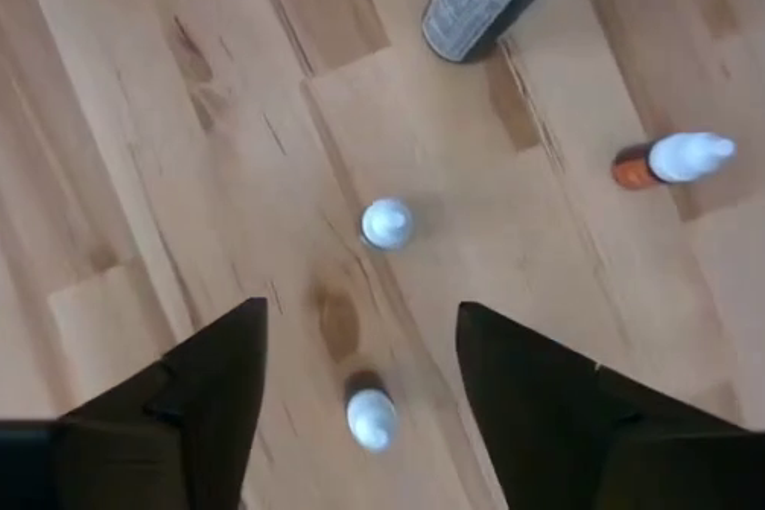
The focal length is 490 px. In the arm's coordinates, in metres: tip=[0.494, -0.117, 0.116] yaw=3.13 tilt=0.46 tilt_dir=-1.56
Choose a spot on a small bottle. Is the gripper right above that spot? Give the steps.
Small bottle: at (683, 157)
Going straight down, the gripper lands at: (356, 312)
Offset right in the picture: about 0.115 m
Offset up in the picture: about 0.054 m
Picture right, in the arm's axes = (cos(yaw), sin(yaw)) = (cos(3.13), sin(3.13)) = (-1.000, 0.012)
Picture up, in the arm's axes = (-sin(yaw), cos(yaw)) = (-0.012, -1.000)
Move = offset right * picture right + offset up * picture up = 0.115 * (-1.000, 0.012) + 0.054 * (-0.012, -1.000) = (-0.116, -0.053) m
Goal = tip + move = (0.494, -0.117) + (-0.116, -0.053) = (0.378, -0.170) m
Distance to move = sqrt((-0.116)^2 + (-0.053)^2) = 0.128 m
Lined up (within 0.02 m)? 0.128 >= 0.02, so no
